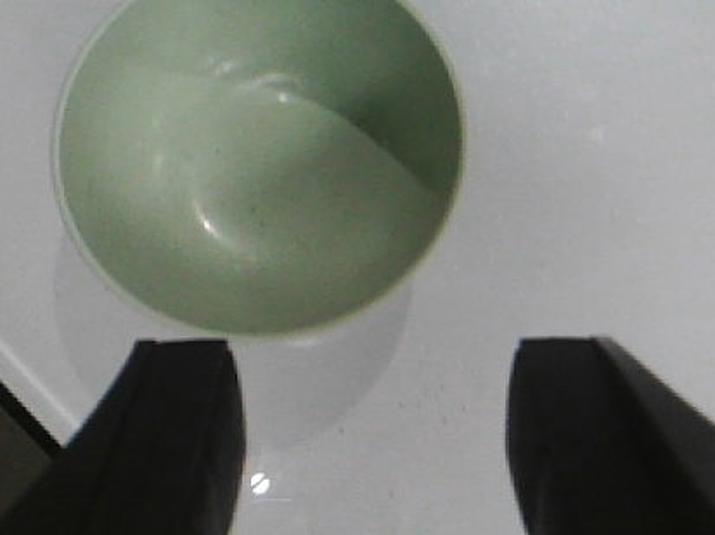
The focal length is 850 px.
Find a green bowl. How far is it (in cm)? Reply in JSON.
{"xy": [258, 125], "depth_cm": 33.3}
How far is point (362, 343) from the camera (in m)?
0.319
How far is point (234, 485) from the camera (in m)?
0.107
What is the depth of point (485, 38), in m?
0.340
